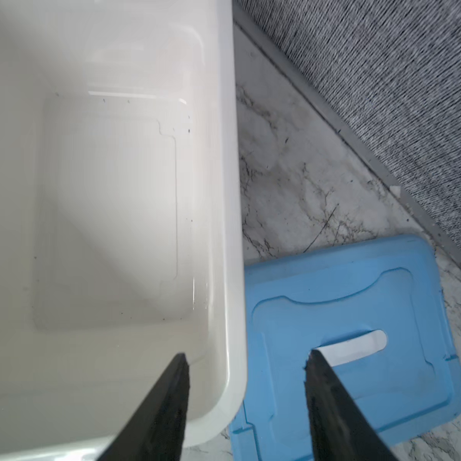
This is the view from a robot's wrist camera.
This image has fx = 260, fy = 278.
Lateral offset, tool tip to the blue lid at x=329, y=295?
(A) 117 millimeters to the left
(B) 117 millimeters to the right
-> B
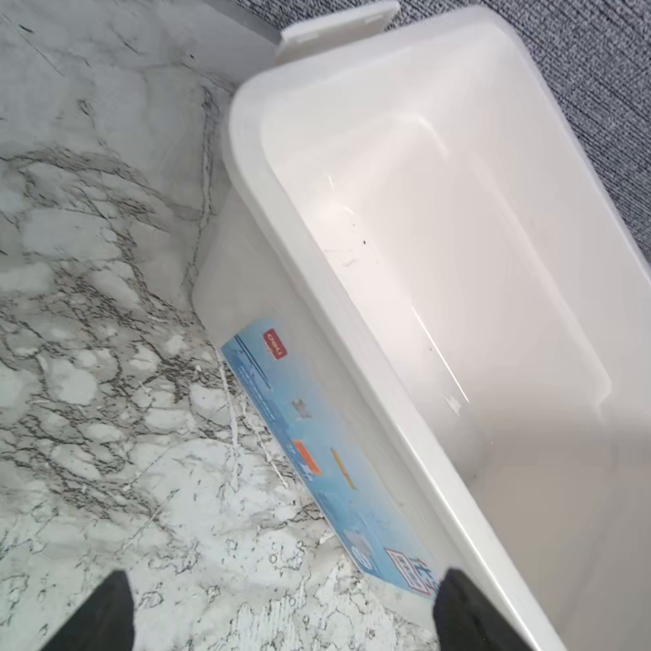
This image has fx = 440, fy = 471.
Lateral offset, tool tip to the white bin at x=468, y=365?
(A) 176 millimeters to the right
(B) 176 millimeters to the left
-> A
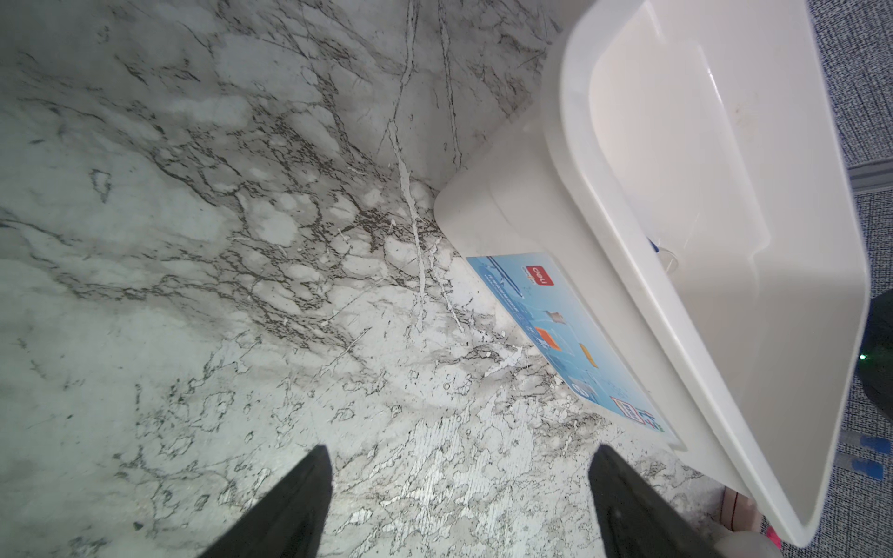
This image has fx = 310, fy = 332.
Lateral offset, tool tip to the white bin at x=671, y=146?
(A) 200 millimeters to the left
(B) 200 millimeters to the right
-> B
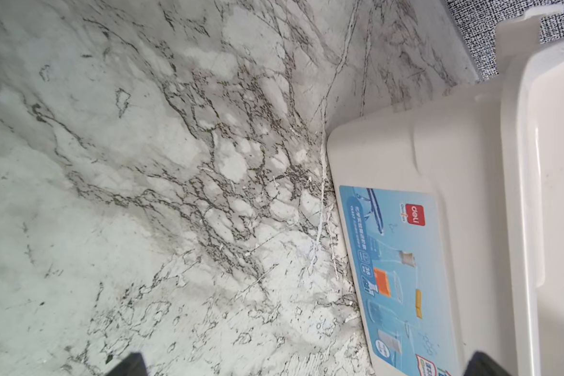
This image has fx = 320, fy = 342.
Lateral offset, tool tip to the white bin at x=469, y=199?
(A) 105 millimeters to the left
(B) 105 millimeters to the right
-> B
